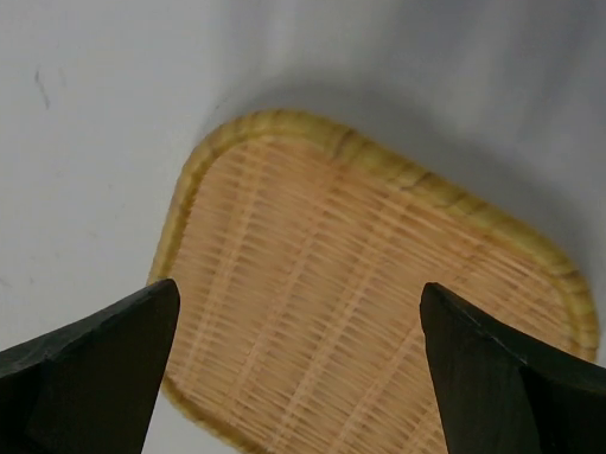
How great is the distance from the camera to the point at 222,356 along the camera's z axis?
0.255 m

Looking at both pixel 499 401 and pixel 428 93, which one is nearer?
pixel 499 401

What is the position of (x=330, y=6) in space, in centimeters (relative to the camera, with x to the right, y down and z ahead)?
(1.1, -8.9, 18.8)

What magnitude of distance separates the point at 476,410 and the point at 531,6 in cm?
14.4

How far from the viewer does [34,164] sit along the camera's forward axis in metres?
0.271

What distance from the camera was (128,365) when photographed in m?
0.112

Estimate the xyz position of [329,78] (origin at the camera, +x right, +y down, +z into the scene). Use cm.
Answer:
(1.1, -6.3, 19.9)

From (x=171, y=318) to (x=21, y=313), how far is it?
0.785 ft

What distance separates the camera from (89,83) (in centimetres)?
23.9

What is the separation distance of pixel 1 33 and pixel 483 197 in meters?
0.254

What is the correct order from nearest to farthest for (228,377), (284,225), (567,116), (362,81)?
(567,116) < (362,81) < (284,225) < (228,377)

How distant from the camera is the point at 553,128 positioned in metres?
0.176

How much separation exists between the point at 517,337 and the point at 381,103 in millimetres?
125

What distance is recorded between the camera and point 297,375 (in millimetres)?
243

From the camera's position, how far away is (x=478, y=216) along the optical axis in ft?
0.594

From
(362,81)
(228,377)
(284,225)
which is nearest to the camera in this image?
(362,81)

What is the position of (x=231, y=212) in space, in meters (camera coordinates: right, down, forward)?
(-0.034, -0.007, 0.223)

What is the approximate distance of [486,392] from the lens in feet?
0.297

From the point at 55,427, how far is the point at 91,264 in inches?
8.68

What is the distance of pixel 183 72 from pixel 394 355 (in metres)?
0.165

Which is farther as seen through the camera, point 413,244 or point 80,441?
point 413,244

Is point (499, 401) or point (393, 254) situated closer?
point (499, 401)

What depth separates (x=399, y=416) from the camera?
0.751 ft
